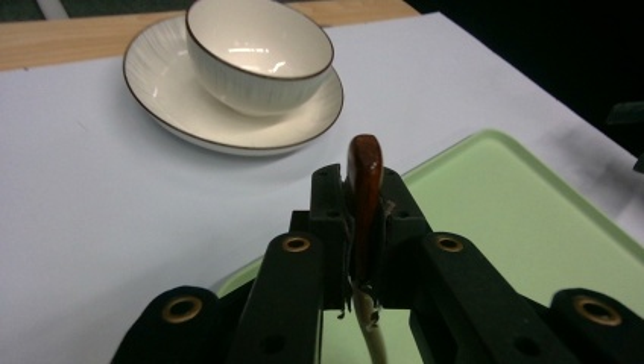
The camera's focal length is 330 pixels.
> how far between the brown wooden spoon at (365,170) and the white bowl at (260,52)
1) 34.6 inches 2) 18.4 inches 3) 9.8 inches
3
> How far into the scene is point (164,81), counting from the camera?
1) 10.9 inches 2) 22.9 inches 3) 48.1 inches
1
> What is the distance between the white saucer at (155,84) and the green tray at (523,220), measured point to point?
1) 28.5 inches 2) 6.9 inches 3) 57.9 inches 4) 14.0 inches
4
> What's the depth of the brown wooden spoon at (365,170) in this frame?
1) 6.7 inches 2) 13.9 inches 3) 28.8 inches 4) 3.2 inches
4
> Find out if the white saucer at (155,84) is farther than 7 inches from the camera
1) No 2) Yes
2
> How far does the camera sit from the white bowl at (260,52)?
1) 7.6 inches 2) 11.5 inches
2
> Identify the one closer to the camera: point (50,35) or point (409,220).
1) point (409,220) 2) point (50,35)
1
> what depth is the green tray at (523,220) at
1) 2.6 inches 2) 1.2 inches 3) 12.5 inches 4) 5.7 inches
3
